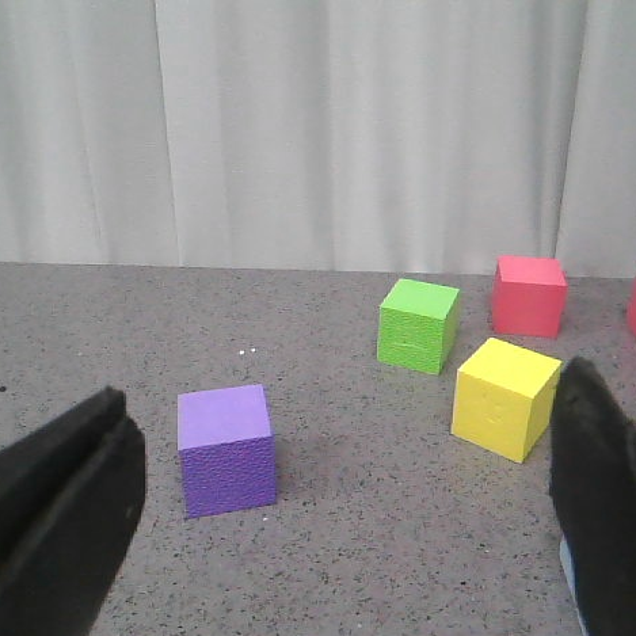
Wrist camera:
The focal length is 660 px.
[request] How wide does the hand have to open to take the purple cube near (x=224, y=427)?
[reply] 0.059 metres
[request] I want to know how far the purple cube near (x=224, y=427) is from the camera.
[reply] 0.442 metres
